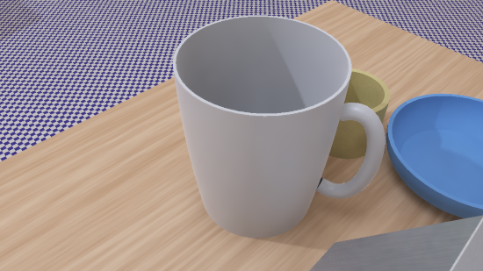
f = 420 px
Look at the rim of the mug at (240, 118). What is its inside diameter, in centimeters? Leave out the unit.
9.6
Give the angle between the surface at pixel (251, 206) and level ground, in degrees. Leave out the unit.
85
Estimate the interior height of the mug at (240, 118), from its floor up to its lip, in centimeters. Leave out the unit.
11.4
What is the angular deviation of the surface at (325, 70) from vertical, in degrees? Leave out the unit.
2
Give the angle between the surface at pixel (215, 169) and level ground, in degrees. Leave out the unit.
86
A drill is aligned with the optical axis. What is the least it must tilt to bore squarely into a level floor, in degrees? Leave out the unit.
46
